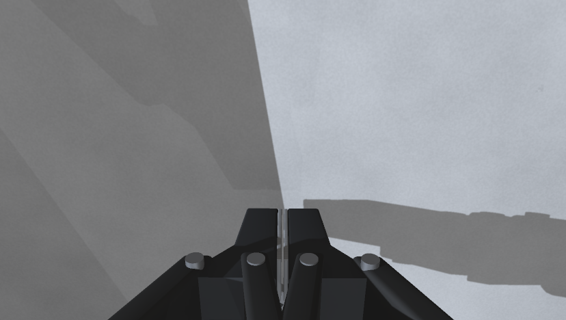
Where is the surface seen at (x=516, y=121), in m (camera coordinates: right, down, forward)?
(0.072, -0.012, 0.132)

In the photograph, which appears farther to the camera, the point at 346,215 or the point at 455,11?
the point at 346,215

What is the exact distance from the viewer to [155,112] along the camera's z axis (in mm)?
132

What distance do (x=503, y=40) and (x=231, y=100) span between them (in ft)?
0.265

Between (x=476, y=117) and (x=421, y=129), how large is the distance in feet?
0.055

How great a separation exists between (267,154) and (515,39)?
3.15 inches

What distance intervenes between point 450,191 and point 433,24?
5.6cm

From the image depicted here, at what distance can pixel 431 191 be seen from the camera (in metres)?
0.144

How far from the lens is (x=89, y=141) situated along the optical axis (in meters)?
0.137

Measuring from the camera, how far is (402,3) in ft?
0.387

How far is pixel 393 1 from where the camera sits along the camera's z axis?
4.63 inches

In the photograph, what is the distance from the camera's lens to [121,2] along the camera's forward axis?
0.119 m

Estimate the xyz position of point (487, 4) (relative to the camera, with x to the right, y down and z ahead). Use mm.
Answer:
(56, -43, 118)

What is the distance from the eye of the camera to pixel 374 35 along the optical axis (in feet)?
0.399

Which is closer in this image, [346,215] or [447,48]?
[447,48]

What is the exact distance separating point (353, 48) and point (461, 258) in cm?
8.8

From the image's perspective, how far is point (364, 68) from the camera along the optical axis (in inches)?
4.95

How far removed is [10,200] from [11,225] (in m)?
0.010

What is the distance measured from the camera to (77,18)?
0.120 meters

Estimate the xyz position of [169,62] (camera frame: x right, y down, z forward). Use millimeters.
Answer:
(-33, -29, 126)
